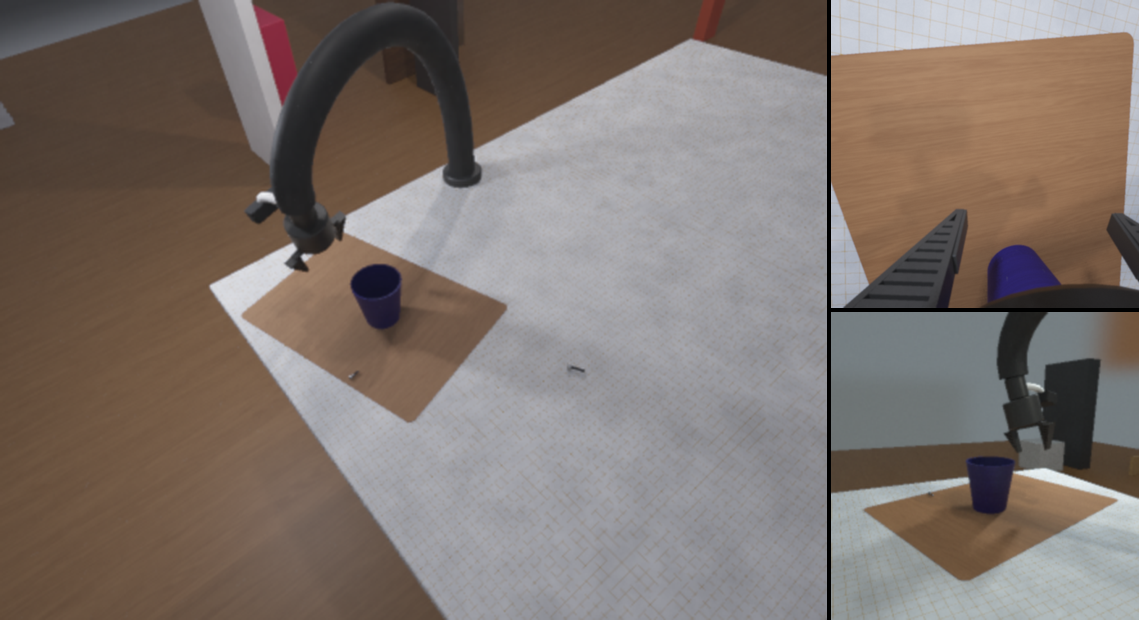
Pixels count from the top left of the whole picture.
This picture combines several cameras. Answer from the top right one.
From the wrist cam's point of view, where is the cup at (1017, 272) relative to the gripper's aim, horizontally and vertically? No need to be exact.
0 centimetres left / 9 centimetres down

how far forward must the claw go to be level with the cup at (1017, 272)
No need to be exact.
3 centimetres

